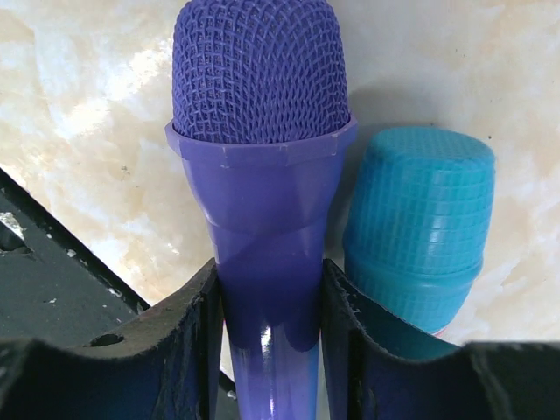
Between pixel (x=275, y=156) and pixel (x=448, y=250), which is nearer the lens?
pixel (x=275, y=156)
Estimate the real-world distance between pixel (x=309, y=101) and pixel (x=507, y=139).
roughly 9.7 cm
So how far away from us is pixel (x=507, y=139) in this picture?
roughly 14.1 cm
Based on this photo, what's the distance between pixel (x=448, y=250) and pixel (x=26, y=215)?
roughly 14.4 cm
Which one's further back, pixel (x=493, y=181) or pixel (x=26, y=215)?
pixel (x=26, y=215)
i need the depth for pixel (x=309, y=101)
roughly 8.5 cm
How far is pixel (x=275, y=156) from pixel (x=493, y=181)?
roughly 7.2 cm
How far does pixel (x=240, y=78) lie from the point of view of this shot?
roughly 8.1 cm
